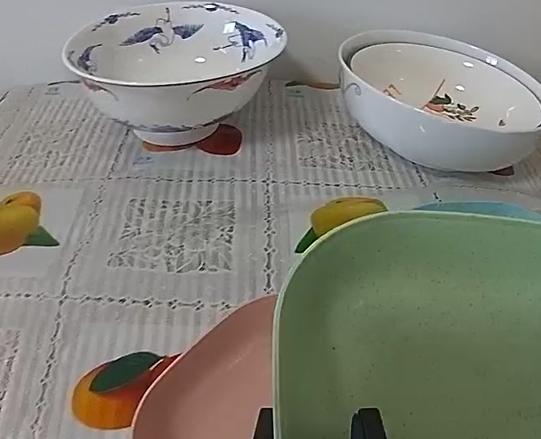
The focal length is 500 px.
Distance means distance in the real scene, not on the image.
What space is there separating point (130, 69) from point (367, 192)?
247 mm

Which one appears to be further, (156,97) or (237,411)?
(156,97)

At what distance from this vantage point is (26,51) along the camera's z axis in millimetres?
477

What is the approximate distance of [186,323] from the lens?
10.88 inches

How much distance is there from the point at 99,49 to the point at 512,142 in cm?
35.2

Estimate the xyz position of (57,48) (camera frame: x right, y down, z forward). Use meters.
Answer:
(-0.227, -0.189, 0.479)

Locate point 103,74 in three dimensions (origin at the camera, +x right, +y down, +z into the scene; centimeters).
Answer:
(-14.9, -13.3, 41.6)

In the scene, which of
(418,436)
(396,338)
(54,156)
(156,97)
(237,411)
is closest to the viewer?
(418,436)

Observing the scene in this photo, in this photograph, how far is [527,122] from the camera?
40.4 centimetres

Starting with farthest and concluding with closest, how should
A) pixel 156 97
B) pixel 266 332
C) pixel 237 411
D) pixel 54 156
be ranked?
pixel 54 156 > pixel 156 97 > pixel 266 332 > pixel 237 411

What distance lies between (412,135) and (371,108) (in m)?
0.037

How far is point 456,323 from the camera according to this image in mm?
153

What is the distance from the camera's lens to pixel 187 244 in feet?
1.054

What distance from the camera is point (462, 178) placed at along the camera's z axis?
40.1 cm

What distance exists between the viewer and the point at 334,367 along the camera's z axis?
13.9 centimetres

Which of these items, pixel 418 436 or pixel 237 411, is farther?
pixel 237 411

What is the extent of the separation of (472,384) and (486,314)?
1.03 inches

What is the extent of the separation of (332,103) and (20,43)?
0.340 meters

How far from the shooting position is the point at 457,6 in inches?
18.58

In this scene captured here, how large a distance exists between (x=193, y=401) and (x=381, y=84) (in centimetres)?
35.4

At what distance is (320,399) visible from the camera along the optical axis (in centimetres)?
13.2

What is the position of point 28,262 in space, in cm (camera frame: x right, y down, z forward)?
(-16.1, 2.4, 30.4)
